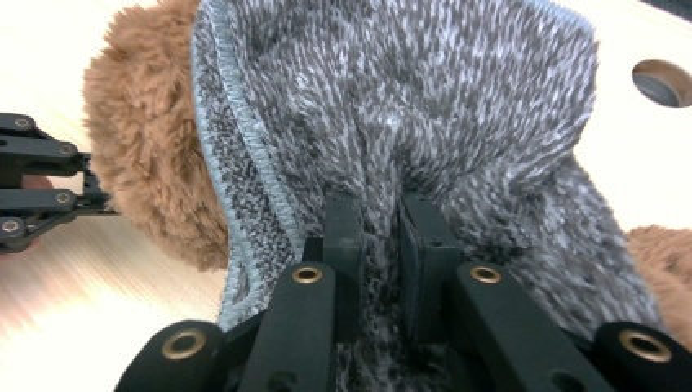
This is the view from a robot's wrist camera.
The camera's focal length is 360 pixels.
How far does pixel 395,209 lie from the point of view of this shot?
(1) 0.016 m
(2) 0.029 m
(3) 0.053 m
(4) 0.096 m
4
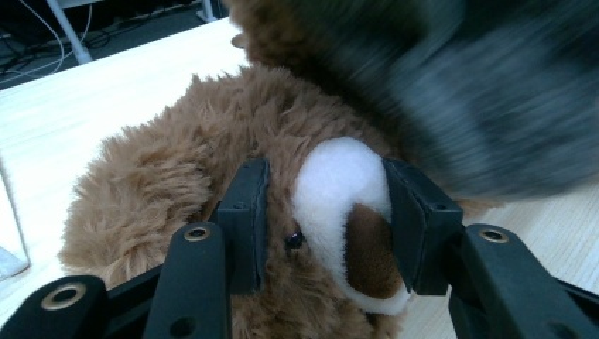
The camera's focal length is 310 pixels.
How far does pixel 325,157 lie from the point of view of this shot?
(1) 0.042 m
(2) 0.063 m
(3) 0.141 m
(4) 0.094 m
4
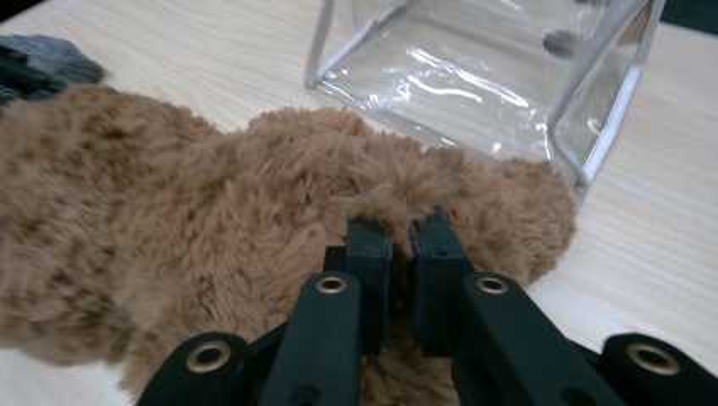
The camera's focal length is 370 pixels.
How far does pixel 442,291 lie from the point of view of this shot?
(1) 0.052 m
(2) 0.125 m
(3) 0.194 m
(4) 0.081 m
4
